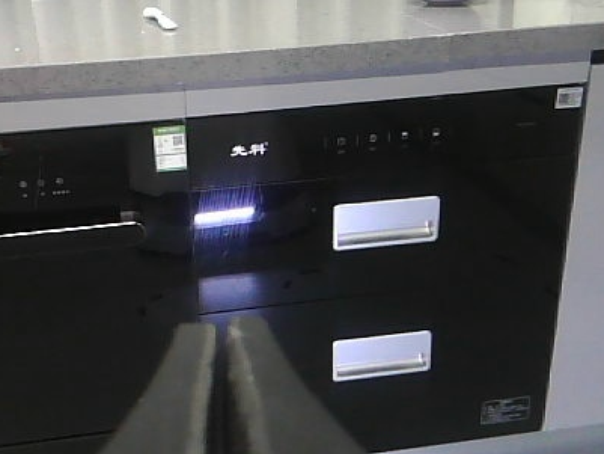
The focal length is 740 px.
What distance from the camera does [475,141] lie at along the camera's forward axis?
112.3cm

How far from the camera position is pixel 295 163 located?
3.397ft

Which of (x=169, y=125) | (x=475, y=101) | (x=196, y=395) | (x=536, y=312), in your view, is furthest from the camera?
(x=536, y=312)

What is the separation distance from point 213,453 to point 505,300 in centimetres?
121.7

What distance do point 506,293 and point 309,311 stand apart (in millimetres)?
330

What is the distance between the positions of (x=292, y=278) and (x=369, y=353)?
21.5 cm

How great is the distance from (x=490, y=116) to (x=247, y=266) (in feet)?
1.345

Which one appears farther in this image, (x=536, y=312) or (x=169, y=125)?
(x=536, y=312)

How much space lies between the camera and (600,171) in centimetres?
118.9

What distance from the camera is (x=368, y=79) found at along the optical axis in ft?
3.327

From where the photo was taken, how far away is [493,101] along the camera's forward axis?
3.618ft

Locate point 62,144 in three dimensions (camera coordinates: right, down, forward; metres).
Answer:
(-0.310, -0.107, 0.939)

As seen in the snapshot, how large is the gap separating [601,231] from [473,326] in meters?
0.245

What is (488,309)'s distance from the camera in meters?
1.256

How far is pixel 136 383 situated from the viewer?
1.110 m

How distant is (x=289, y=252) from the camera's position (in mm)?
1091

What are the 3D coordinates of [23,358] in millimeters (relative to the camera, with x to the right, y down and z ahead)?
(-399, 189, 1051)

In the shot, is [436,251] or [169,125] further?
[436,251]

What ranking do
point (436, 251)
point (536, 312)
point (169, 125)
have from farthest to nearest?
point (536, 312), point (436, 251), point (169, 125)

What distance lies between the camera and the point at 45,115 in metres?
0.917

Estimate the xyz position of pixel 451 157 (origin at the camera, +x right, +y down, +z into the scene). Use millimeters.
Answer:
(216, -102, 1125)

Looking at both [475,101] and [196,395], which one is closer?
[196,395]

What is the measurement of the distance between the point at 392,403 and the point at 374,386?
0.051 metres
